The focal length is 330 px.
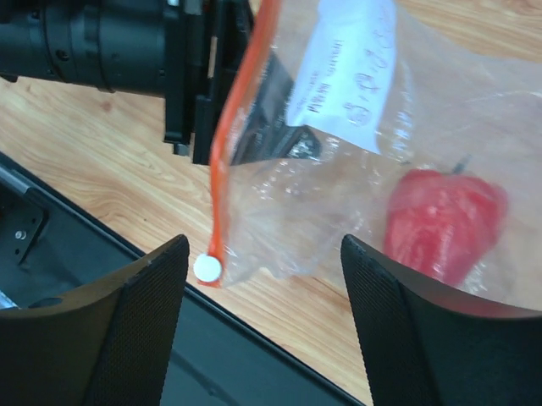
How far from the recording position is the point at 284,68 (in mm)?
171

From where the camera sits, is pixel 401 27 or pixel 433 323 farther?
pixel 401 27

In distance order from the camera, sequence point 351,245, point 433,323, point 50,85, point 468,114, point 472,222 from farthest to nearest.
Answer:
point 50,85
point 468,114
point 472,222
point 351,245
point 433,323

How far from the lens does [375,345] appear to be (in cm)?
10.5

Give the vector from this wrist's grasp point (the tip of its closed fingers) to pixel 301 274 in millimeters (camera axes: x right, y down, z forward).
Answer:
(31, 45, 144)

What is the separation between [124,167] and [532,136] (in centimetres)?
38.4

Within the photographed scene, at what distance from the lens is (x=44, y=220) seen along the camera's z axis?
1.233 feet

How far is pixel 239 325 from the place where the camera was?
0.30 m

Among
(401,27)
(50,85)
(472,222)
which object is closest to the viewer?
(472,222)

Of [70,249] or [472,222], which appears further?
[70,249]

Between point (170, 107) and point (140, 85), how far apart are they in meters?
0.02

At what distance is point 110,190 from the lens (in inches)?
14.27

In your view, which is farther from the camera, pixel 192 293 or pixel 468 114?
pixel 192 293

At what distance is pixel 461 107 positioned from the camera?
0.908 ft

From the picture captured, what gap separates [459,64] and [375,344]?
0.906ft

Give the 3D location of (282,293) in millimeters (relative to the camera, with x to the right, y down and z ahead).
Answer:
(14, 83, 295)

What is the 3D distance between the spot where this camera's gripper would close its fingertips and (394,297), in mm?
70

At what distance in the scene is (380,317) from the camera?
0.10 m

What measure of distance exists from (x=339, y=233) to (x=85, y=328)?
9.57 inches

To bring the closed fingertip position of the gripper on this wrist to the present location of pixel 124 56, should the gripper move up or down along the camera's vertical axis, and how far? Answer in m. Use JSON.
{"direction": "up", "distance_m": 0.093}

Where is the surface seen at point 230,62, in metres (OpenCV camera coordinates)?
(-0.018, -0.071, 0.165)

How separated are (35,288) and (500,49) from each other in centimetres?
52.1

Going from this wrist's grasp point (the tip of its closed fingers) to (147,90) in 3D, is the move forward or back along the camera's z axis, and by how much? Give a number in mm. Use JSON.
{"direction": "forward", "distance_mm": 31}

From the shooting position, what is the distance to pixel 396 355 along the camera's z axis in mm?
87

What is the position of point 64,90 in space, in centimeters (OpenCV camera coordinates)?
(-25.2, -13.8, 40.3)

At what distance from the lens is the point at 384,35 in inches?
7.10

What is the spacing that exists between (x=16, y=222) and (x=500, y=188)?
498 millimetres
